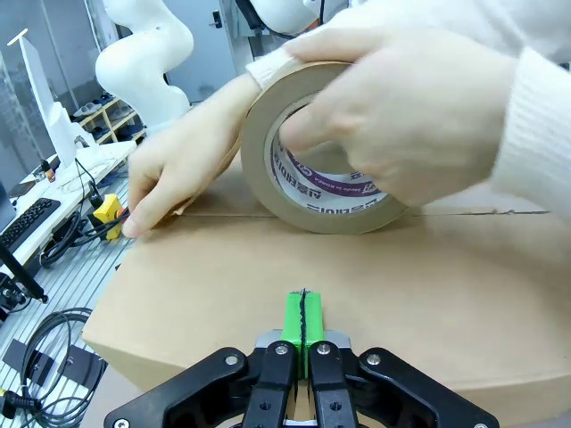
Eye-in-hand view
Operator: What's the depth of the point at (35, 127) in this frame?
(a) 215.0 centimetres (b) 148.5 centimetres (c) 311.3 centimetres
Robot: a
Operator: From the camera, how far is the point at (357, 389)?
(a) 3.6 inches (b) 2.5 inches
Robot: a
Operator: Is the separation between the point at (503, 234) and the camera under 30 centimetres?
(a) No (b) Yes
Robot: b
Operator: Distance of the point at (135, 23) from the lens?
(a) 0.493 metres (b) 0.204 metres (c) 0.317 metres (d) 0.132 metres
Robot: a
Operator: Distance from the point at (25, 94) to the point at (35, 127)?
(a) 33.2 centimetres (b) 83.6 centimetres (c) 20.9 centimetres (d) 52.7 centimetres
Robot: a
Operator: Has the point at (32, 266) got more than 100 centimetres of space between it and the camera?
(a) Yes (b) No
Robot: b
